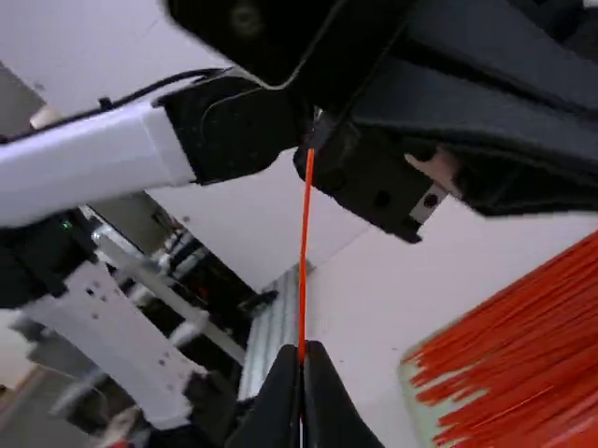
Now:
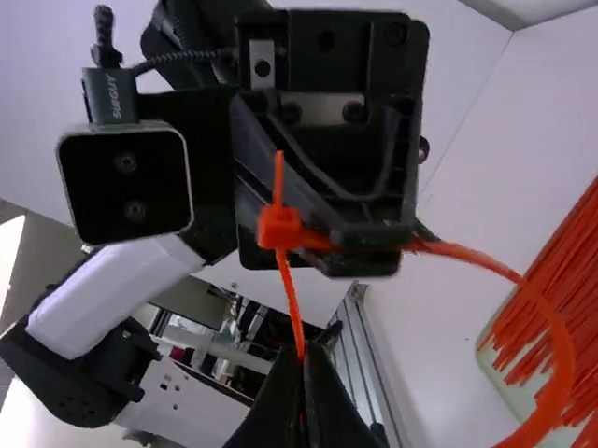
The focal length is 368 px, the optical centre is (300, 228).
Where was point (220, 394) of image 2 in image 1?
[144, 319]
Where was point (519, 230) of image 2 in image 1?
[480, 268]
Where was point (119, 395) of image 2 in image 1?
[39, 283]
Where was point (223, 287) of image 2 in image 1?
[175, 217]
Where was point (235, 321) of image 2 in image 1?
[168, 255]
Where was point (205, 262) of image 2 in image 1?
[195, 179]
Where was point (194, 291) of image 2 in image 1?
[139, 210]
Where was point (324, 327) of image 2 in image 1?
[258, 291]
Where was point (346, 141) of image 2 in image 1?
moved
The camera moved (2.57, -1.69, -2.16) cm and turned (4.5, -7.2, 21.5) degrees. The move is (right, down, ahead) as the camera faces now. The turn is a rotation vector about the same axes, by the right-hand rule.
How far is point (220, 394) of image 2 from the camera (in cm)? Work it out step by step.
Match in image 1: (144, 319)
Lens distortion: small
Without the rotation = (144, 319) rotated by (-4.5, 7.2, -21.5) degrees = (240, 388)
Parallax in x = 240 - 220 = 20 px
Pixels from centre = 240 - 300 = -60 px
Depth = (focal length * move right - pixels from centre * move ahead) / parallax = (368 * 2.57 - (-60) * (-2.16)) / 20 = (945.76 - 129.6) / 20 = 816.16 / 20 = 40.8 cm
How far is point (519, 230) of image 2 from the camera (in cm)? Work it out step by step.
Match in image 1: (480, 268)
Lens distortion: small
Without the rotation = (480, 268) rotated by (-4.5, 7.2, -21.5) degrees = (549, 217)
Parallax in x = 549 - 519 = 30 px
Pixels from centre = 549 - 300 = 249 px
Depth = (focal length * move right - pixels from centre * move ahead) / parallax = (368 * 2.57 - 249 * (-2.16)) / 30 = (945.76 - (-537.84)) / 30 = 1483.6 / 30 = 49.5 cm
